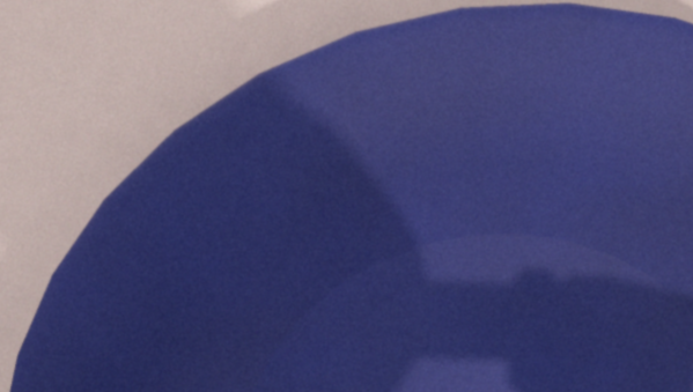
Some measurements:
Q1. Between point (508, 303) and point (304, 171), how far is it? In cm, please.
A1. 5.7

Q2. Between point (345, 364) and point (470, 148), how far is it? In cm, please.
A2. 6.0

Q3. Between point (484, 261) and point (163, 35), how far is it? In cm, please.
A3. 8.8

